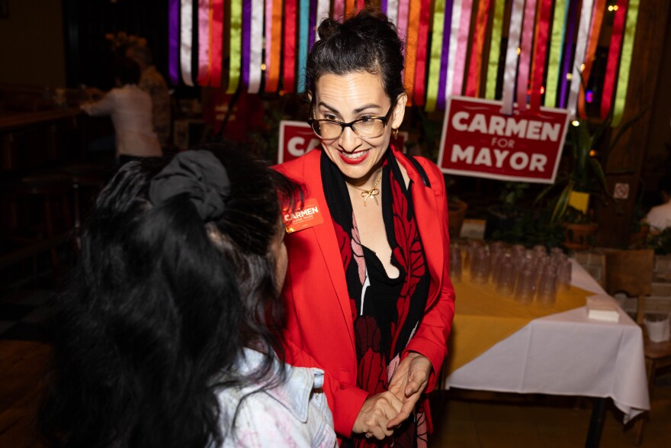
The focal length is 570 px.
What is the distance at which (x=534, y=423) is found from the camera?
10.4 feet

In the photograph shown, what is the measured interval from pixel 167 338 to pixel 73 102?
23.2 ft

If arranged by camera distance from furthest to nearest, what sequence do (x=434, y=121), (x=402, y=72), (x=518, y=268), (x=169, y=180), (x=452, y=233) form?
1. (x=434, y=121)
2. (x=452, y=233)
3. (x=518, y=268)
4. (x=402, y=72)
5. (x=169, y=180)

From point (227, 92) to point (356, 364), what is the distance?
181cm

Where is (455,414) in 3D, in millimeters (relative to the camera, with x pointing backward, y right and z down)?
(-3246, 688, 1088)

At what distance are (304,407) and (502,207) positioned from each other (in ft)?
10.3

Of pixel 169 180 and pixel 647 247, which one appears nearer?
pixel 169 180

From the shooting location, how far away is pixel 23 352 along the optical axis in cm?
243

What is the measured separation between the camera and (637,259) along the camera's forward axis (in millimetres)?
3285

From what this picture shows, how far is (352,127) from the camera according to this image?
153 centimetres

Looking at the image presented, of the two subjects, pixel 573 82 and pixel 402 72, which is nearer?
pixel 402 72

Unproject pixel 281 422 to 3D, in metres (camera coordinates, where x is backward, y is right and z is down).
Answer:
(-0.94, -0.09, 0.33)

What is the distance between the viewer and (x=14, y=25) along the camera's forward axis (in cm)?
968

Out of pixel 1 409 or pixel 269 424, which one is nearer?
pixel 269 424

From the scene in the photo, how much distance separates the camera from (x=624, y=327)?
98.3 inches

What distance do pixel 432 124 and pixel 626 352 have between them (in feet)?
7.65

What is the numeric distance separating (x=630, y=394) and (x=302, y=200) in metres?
1.95

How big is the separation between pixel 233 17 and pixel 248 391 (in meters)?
2.29

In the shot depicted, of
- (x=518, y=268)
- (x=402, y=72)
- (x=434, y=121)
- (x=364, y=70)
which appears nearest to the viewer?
(x=364, y=70)

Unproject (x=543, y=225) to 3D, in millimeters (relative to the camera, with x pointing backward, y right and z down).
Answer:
(-3602, 1321, 10)

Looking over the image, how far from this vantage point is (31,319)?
13.2 feet

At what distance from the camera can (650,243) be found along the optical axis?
3775 mm

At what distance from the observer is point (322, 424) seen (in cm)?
109
